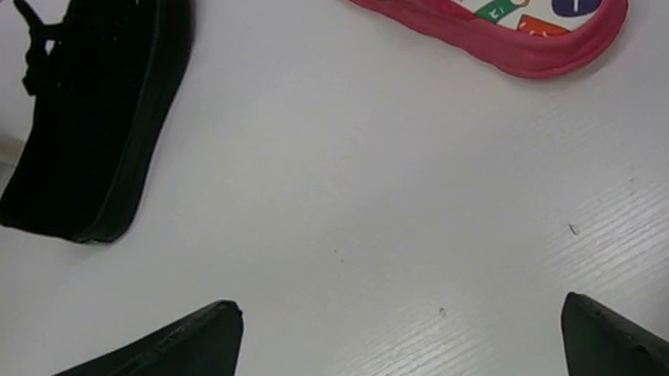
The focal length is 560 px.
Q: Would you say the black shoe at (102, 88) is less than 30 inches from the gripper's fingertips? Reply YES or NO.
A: YES
